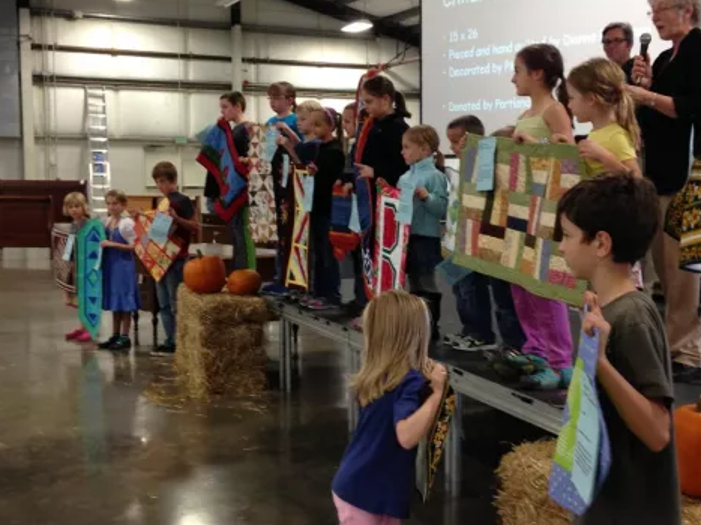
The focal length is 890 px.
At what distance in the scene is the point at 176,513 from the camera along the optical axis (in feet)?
12.7

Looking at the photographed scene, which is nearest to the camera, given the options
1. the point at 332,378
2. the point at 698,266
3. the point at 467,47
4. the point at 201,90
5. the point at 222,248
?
the point at 698,266

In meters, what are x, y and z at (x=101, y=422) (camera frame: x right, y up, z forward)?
(-1.47, -0.95, 5.41)

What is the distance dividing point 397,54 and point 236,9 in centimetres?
464

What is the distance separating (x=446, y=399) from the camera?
2303mm

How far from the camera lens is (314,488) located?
417 centimetres

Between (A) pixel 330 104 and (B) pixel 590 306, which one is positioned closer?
(B) pixel 590 306

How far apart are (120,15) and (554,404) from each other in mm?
21070

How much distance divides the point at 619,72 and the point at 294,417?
3085 mm

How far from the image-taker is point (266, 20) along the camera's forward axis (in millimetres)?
23583

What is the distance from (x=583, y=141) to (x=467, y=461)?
2076 millimetres

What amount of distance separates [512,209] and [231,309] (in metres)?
2.75

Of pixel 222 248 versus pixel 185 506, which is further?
pixel 222 248

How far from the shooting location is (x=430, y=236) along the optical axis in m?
4.69

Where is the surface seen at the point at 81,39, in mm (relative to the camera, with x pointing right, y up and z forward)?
(-6461, 5382, 22092)

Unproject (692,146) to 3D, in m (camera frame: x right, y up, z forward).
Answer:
(1.50, 0.51, 3.80)

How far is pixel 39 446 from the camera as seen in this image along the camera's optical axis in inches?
195

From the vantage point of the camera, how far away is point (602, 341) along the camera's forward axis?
158cm

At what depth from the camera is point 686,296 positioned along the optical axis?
144 inches

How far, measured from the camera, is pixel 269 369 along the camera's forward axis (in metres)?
7.04

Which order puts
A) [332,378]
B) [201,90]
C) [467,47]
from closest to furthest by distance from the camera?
[332,378] < [467,47] < [201,90]

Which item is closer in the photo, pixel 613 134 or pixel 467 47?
pixel 613 134

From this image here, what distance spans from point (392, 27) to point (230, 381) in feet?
64.2
